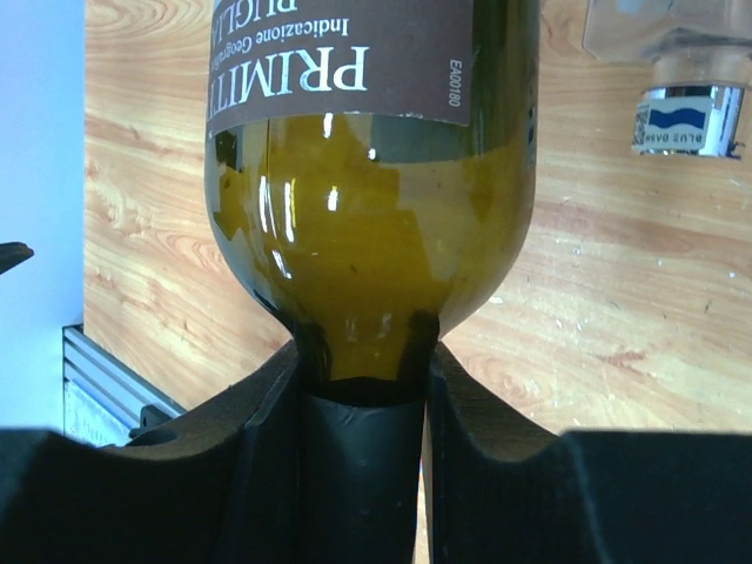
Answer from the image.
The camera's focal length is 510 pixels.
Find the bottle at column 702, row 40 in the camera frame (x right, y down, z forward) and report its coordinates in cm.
(9.3, -7.1, 14.8)

